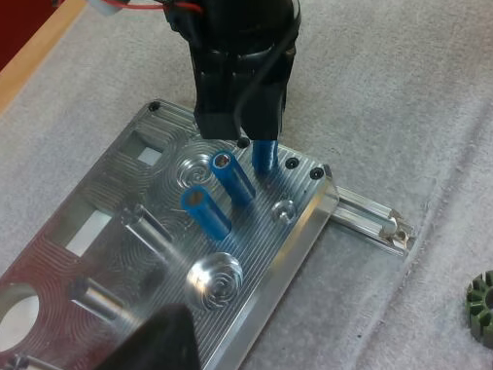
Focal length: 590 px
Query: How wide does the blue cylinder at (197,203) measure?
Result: ~16 millimeters.
